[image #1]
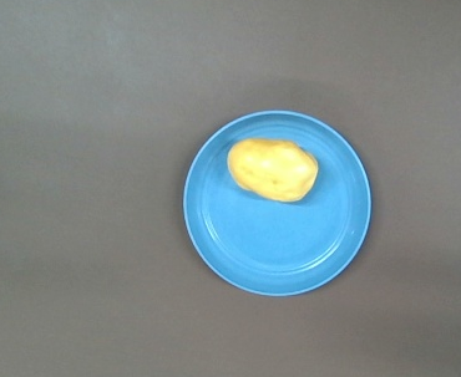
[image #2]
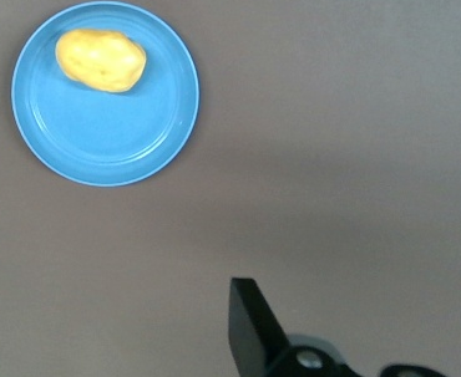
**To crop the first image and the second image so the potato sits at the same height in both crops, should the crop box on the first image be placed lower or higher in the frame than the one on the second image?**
lower

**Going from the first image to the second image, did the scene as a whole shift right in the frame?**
no

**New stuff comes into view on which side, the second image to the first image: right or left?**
left

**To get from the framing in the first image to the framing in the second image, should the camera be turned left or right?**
right

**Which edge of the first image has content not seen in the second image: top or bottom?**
top

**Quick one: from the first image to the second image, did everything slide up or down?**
up

